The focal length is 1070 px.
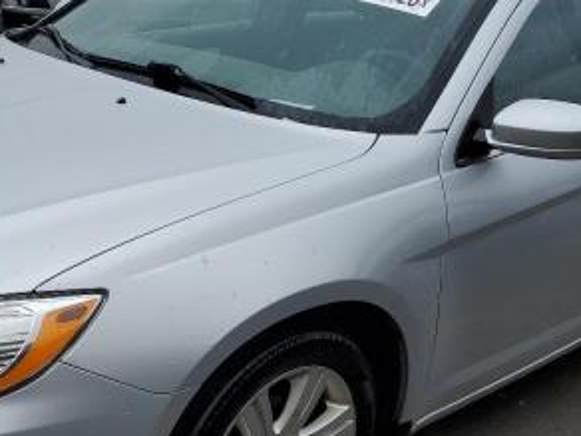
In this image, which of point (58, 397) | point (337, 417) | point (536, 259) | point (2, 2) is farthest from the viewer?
point (2, 2)

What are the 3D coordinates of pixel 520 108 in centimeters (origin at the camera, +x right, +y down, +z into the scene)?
(57, -27, 273)

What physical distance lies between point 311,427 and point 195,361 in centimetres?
55

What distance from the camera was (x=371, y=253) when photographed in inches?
97.7

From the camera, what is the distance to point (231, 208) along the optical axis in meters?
2.29

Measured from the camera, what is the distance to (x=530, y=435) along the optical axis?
3593mm

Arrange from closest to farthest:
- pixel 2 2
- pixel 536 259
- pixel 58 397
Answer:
pixel 58 397
pixel 536 259
pixel 2 2

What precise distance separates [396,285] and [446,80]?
601mm

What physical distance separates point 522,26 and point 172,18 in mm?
1069

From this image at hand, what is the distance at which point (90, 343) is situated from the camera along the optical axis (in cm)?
198

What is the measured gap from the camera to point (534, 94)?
10.2ft

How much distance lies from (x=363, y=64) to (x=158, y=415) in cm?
128

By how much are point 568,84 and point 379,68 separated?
2.18 ft

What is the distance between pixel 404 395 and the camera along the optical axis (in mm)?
2795

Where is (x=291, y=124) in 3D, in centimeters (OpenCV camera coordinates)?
(0, -23, 273)

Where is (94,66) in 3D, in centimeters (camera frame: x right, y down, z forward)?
(-58, -45, 317)

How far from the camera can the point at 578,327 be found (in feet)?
11.4

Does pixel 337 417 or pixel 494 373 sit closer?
pixel 337 417

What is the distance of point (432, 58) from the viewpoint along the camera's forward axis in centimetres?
291

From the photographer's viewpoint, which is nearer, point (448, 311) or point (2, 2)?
point (448, 311)

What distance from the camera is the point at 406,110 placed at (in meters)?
2.78

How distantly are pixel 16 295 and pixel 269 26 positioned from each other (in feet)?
4.78

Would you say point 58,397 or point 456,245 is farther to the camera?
point 456,245
